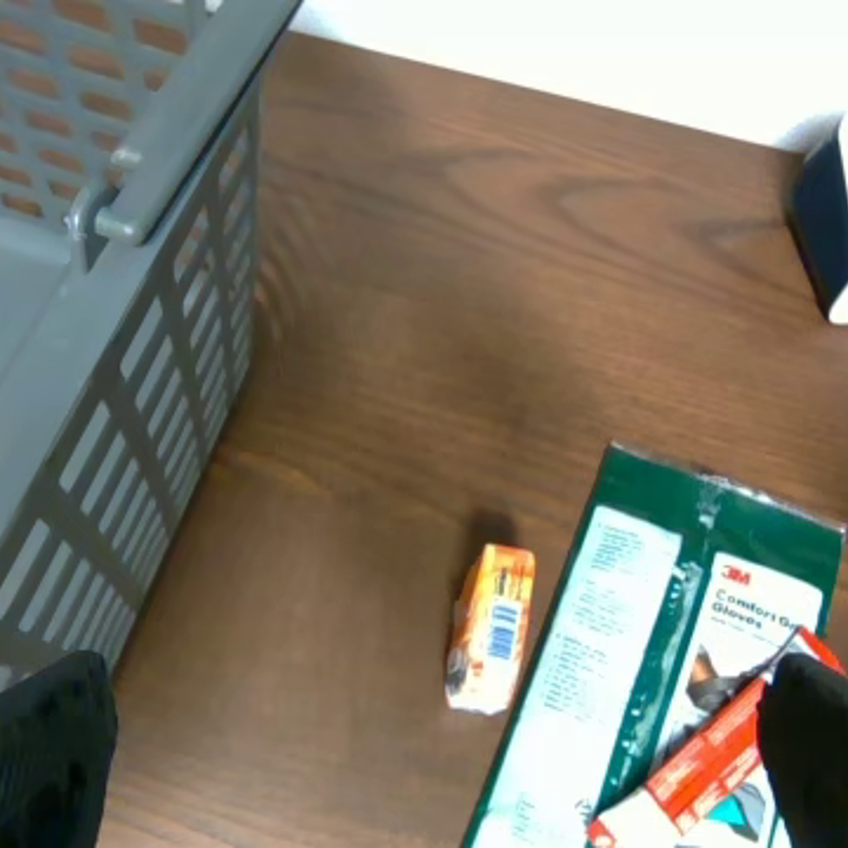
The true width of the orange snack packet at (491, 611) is 3.6 cm.
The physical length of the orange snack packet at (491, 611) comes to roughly 7.7 cm.
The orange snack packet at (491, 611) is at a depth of 36.3 cm.
